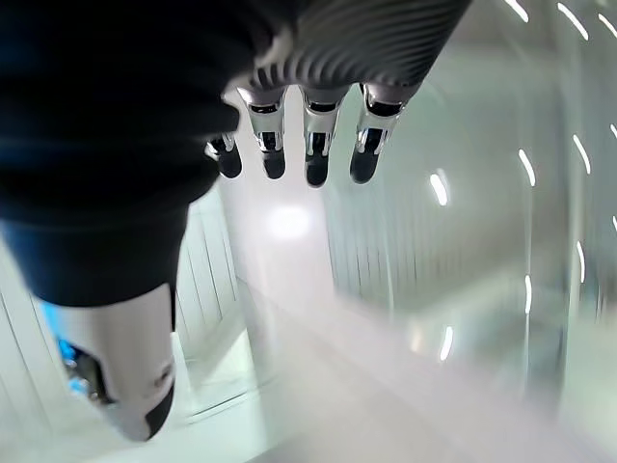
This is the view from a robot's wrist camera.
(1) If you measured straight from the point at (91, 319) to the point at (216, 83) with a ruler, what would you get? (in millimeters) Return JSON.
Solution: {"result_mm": 53}
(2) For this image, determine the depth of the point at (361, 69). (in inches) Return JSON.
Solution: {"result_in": 3.7}
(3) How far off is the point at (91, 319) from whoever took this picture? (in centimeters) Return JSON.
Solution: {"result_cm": 6.1}
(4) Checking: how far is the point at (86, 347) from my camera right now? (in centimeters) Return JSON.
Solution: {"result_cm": 6.5}
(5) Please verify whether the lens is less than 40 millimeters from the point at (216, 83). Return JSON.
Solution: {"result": false}
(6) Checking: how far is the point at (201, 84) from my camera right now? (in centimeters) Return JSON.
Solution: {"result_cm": 5.5}
